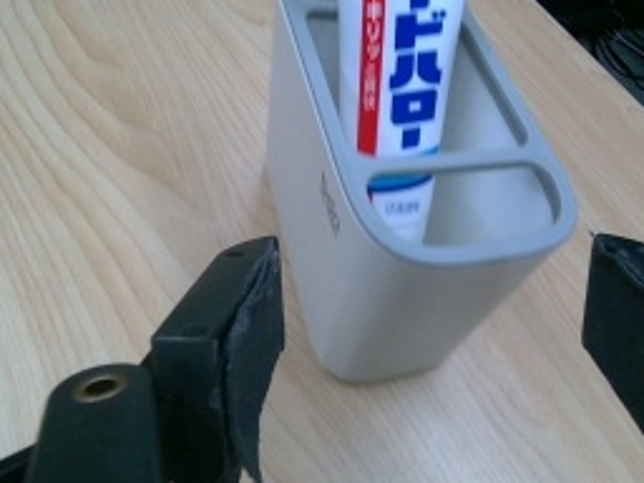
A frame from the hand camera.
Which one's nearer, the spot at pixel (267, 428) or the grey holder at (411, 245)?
grey holder at (411, 245)
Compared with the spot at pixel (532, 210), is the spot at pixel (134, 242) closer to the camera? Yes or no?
No
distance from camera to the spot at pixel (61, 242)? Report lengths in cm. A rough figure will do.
26
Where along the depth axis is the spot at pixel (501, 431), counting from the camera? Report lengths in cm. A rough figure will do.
24
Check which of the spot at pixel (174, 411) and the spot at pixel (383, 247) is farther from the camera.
spot at pixel (383, 247)
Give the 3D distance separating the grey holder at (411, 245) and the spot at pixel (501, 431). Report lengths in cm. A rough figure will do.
14
